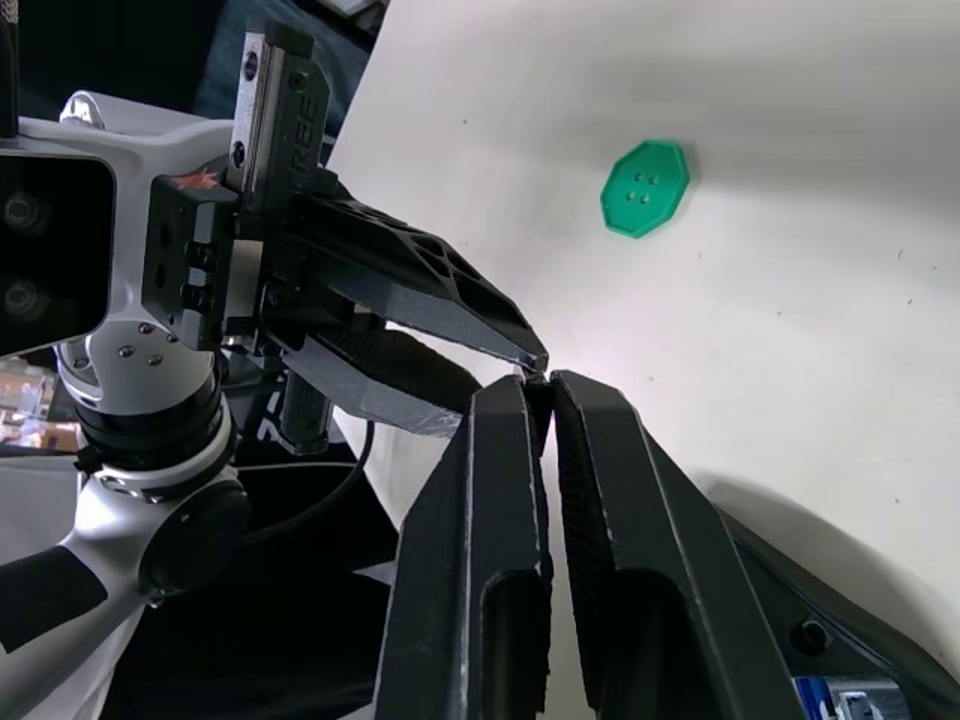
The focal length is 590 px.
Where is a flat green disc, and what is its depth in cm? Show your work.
Position in the image: (642, 189)
Edges: (626, 234), (663, 141)
Size in pixels = sqrt((663 - 626)^2 + (234 - 141)^2) = 100 px
Physical size ≈ 4.4 cm
Depth = focal length * physical size / size in pixels = 590 * 4.4 / 100 = 26.0 cm
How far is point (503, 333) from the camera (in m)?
0.11
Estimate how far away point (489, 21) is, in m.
0.43
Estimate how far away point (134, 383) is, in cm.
24.3
